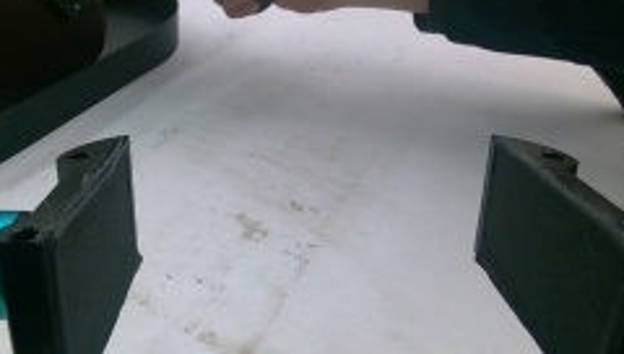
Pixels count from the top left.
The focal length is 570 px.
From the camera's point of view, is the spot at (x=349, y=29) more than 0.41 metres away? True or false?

True.

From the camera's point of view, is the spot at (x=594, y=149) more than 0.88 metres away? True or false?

False.

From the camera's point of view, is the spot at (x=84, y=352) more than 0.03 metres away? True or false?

True.

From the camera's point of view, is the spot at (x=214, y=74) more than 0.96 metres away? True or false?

False.

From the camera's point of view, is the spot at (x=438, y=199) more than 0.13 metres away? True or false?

True.

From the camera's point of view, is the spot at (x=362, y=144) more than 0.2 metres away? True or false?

True.

